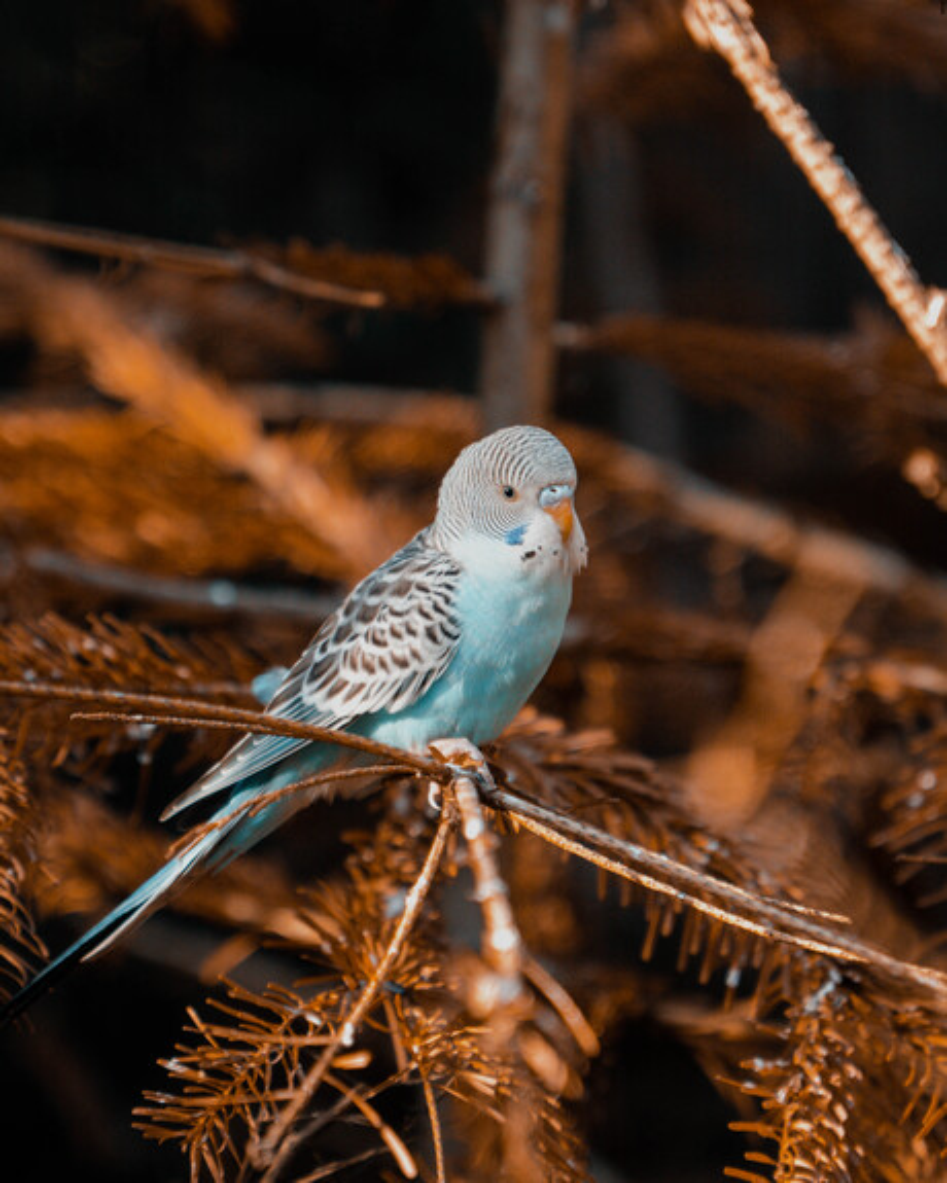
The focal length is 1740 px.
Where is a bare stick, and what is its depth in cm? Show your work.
Location: (357, 1015)
Edge pixels: (262, 1179), (451, 809)
Span in pixels = sqrt((451 - 262)^2 + (1179 - 809)^2) = 415 px
Actual span ≈ 10.5 cm
Depth = focal length * actual span / span in pixels = 1740 * 10.5 / 415 = 44.0 cm
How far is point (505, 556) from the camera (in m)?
0.587
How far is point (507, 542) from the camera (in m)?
0.584
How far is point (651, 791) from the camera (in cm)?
59.3
